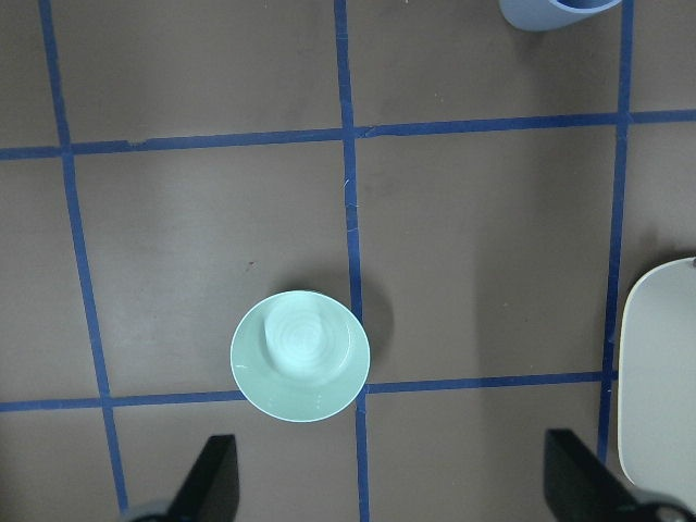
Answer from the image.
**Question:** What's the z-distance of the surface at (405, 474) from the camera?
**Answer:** 51 cm

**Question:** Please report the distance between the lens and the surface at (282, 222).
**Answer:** 45 cm

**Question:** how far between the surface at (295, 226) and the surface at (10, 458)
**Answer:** 37 cm

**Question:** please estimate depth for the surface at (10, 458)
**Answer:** 50 cm

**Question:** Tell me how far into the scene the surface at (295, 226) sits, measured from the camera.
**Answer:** 45 cm

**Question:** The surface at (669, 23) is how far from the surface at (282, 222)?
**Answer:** 37 cm

